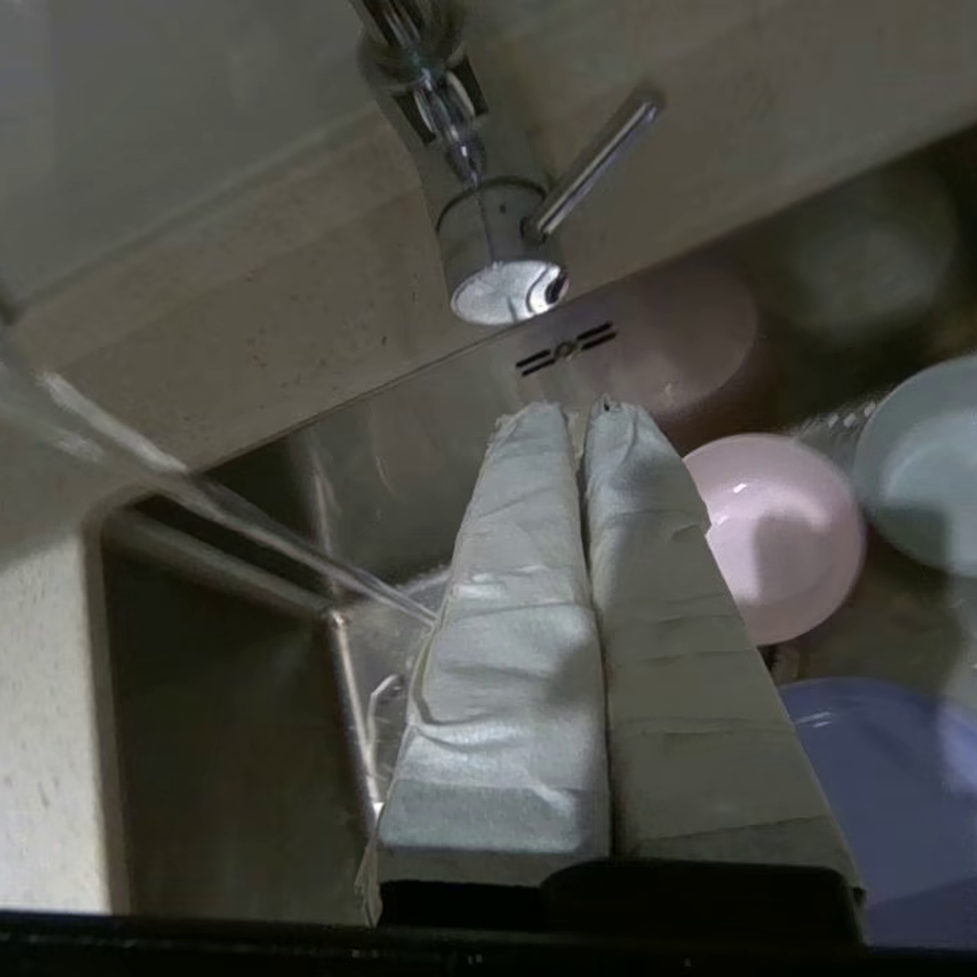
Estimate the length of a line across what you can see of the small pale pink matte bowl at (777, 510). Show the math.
Physical size ≈ 11.5 cm
Edges: (747, 435), (822, 621)
Apparent size = √((822 - 747)² + (621 - 435)²) = 201 px
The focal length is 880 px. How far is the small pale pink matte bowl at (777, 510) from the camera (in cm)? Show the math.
Depth = focal length · physical size / apparent size = 880 · 11.5 / 201 = 50.3 cm
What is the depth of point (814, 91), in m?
0.372
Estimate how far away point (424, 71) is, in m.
0.309
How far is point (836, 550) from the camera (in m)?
0.500
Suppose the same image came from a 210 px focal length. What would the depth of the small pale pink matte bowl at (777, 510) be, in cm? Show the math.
Depth = focal length · physical size / apparent size = 210 · 11.5 / 201 = 12.0 cm
